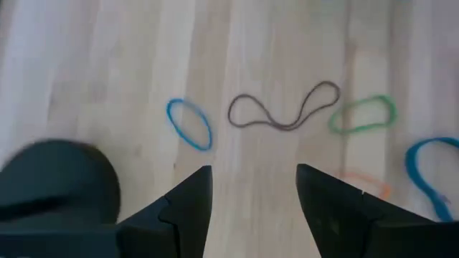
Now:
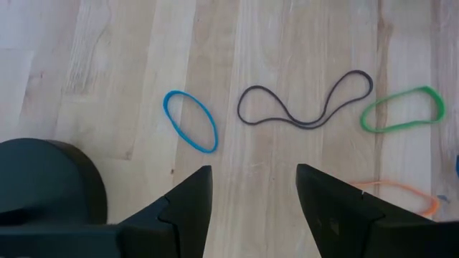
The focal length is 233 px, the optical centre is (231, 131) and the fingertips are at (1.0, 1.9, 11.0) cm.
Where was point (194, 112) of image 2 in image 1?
[192, 116]
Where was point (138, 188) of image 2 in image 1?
[146, 180]
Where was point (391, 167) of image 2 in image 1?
[353, 161]
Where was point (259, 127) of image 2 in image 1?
[246, 129]
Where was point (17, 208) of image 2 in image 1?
[44, 196]
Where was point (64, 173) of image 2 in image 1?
[84, 169]
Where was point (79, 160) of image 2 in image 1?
[97, 159]
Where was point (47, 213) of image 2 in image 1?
[70, 201]
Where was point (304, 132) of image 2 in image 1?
[283, 133]
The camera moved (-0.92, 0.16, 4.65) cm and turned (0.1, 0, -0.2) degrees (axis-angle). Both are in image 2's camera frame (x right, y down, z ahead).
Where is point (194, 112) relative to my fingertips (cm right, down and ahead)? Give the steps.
In image 1: (192, 116)
Lens distortion: small
Corrected for the turn = (192, 116) rotated by (-0.1, 0, 0.2) degrees = (192, 116)
Disparity in y = 116 - 112 = 4 px, too small to triangulate
Depth ≈ 23.4 cm
Right of the camera = (x - centre x) × depth / focal length = (194 - 231) × 23.4 / 233 = -3.7 cm
Down from the camera = (y - centre y) × depth / focal length = (112 - 131) × 23.4 / 233 = -1.9 cm
Offset = (right, down, depth) - fingertips = (-3.7, -1.9, 23.4) - (1.0, 1.9, 11.0) = (-4.7, -3.8, 12.4) cm
Between the fingers? no
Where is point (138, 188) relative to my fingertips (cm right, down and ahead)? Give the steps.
In image 1: (146, 180)
Lens distortion: small
Corrected for the turn = (146, 180) rotated by (-0.1, 0, 0.2) degrees = (146, 180)
Disparity in x = 146 - 138 = 8 px, too small to triangulate
Depth ≈ 22.9 cm
Right of the camera = (x - centre x) × depth / focal length = (138 - 231) × 22.9 / 233 = -9.1 cm
Down from the camera = (y - centre y) × depth / focal length = (188 - 131) × 22.9 / 233 = 5.6 cm
Offset = (right, down, depth) - fingertips = (-9.1, 5.6, 22.9) - (1.0, 1.9, 11.0) = (-10.1, 3.7, 11.9) cm
Between the fingers? no
